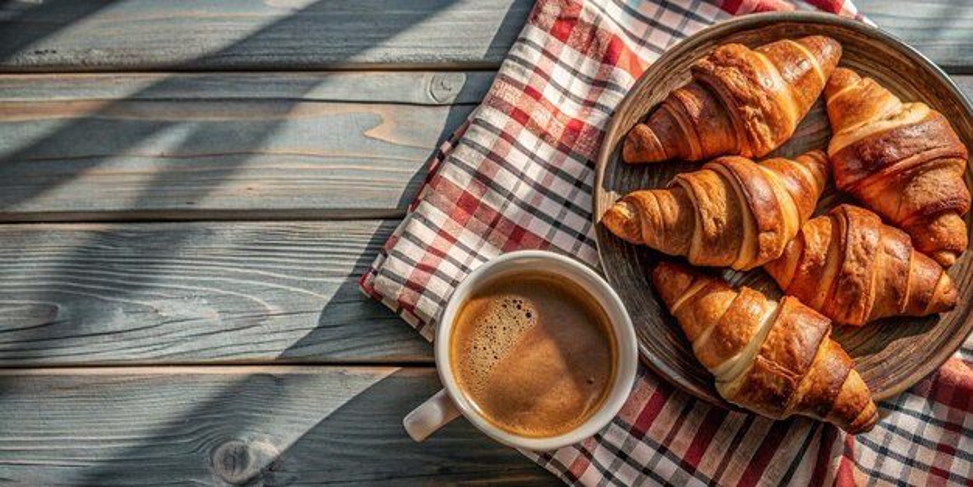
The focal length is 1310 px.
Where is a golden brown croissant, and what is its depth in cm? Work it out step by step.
Position in the image: (767, 350)
Opposite edges: (653, 276), (875, 422)
Size in the image = sqrt((875 - 653)**2 + (422 - 276)**2) = 266 px
True size ~ 12.3 cm
Distance from the camera = focal length * true size / size in the image = 1310 * 12.3 / 266 = 60.6 cm
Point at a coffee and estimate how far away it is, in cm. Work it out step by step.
Position in the image: (533, 353)
Opposite edges: (467, 301), (599, 406)
Size in the image = sqrt((599 - 467)**2 + (406 - 301)**2) = 169 px
True size ~ 7.8 cm
Distance from the camera = focal length * true size / size in the image = 1310 * 7.8 / 169 = 60.5 cm
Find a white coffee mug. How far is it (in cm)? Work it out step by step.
Position in the image: (465, 406)
Opposite edges: (403, 422), (620, 301)
Size in the image = sqrt((620 - 403)**2 + (422 - 301)**2) = 248 px
True size ~ 11.2 cm
Distance from the camera = focal length * true size / size in the image = 1310 * 11.2 / 248 = 59.2 cm
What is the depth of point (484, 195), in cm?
65.5
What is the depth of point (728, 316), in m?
0.608
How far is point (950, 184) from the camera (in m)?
0.623
